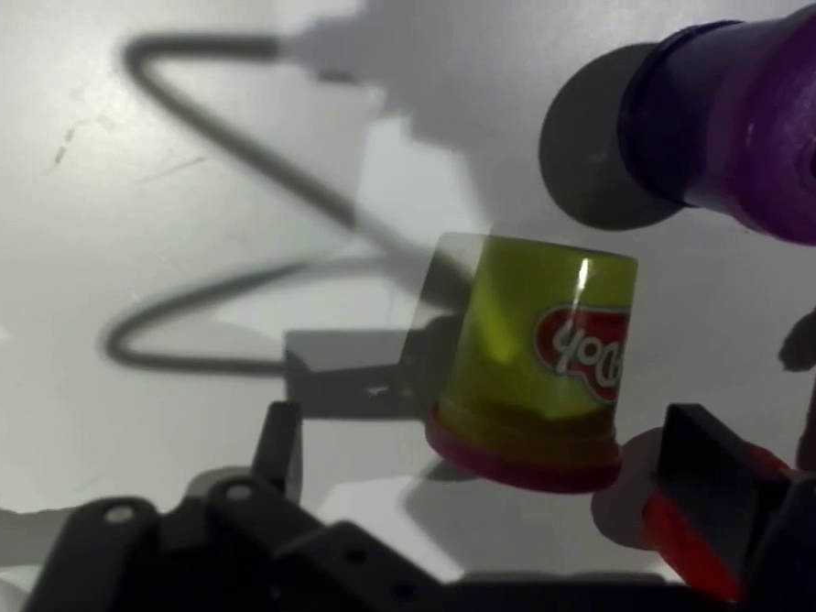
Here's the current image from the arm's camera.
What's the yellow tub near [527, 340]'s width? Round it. 0.04 metres
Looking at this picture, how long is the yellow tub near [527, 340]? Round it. 0.06 metres
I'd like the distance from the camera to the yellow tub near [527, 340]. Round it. 0.16 metres
